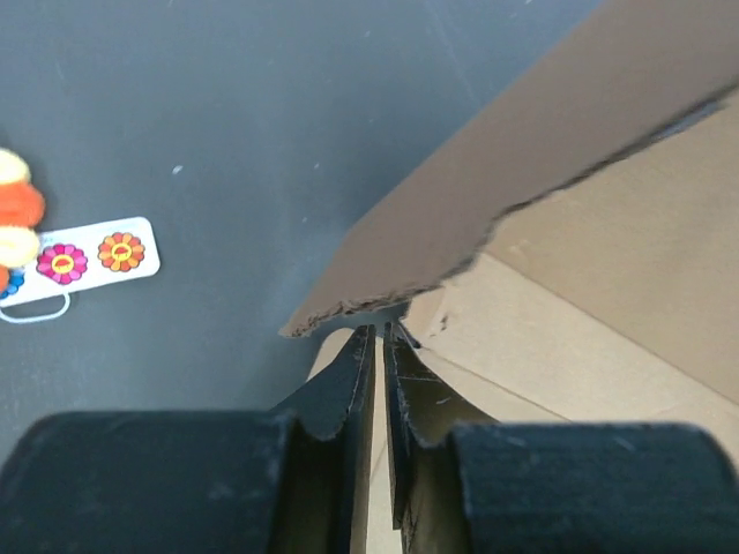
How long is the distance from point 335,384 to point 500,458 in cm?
6.5

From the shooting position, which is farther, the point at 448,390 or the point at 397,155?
the point at 397,155

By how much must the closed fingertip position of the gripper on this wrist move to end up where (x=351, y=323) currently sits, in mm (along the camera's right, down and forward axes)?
(-12, 3, 69)

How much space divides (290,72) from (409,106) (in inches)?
2.53

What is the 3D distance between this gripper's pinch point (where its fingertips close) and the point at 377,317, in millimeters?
72

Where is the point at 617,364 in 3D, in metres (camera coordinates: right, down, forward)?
(0.145, 0.052, 0.268)

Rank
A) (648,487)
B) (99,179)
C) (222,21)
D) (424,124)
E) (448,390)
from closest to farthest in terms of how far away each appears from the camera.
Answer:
(648,487) < (448,390) < (99,179) < (222,21) < (424,124)

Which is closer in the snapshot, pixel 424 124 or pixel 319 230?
pixel 319 230

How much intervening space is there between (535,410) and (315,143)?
0.597 ft

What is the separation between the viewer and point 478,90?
0.846 feet

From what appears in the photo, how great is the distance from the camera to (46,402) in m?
0.172

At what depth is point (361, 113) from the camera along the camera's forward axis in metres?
0.231

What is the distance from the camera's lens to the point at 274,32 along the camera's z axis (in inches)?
8.64

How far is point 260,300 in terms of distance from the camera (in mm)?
204

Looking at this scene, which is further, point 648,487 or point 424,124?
point 424,124

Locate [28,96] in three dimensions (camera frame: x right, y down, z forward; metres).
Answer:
(-0.141, -0.074, 0.181)

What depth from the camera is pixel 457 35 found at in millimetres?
257

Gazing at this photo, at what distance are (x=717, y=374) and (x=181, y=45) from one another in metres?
0.354

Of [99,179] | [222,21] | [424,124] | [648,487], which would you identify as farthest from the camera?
[424,124]

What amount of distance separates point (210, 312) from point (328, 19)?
0.522ft

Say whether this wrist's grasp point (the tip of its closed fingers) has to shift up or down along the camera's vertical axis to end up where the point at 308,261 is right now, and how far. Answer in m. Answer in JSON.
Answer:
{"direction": "up", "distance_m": 0.027}

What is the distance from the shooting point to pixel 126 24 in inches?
7.73

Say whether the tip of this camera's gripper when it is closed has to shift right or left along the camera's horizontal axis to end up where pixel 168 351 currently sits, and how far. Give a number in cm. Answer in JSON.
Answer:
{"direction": "left", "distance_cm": 8.8}

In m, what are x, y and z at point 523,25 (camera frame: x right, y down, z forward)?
(0.091, -0.155, 0.275)

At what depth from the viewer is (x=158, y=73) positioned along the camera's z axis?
0.653 feet

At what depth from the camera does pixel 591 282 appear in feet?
0.802

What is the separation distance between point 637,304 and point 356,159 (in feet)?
0.573
